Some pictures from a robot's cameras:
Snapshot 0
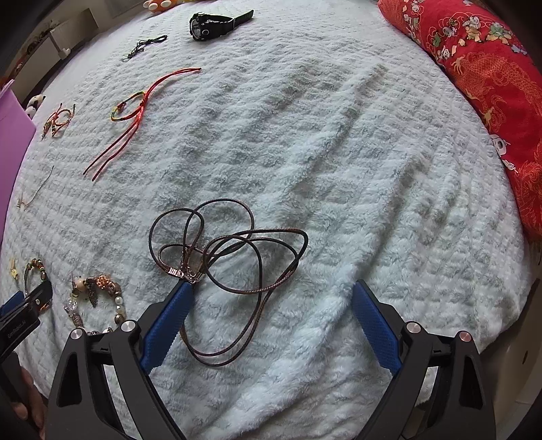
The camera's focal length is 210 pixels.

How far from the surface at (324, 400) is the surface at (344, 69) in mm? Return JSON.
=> {"result_mm": 285}
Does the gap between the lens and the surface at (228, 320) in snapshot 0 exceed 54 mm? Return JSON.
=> {"result": true}
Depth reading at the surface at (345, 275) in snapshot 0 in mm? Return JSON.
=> {"result_mm": 107}
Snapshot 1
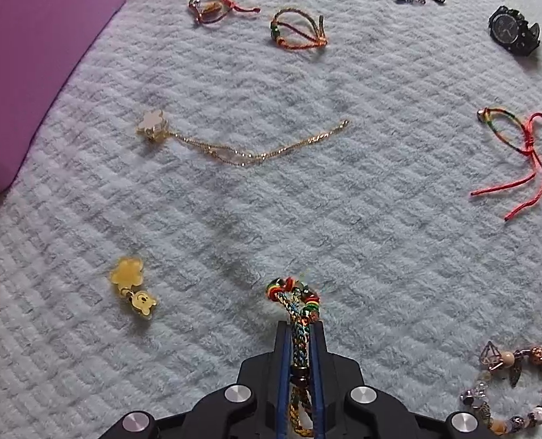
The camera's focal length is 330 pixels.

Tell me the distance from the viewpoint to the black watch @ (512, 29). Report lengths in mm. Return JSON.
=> {"result_mm": 254}
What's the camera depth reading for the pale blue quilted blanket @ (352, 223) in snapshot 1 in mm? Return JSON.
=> {"result_mm": 175}
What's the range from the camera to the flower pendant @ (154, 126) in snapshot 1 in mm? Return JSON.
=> {"result_mm": 211}
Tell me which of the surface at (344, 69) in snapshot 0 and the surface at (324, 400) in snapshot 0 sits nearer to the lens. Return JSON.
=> {"result": "surface at (324, 400) in snapshot 0"}
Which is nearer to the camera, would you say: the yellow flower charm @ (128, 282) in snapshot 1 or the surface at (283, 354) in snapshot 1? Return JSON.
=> {"result": "surface at (283, 354) in snapshot 1"}
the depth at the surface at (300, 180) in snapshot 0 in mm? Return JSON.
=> {"result_mm": 124}
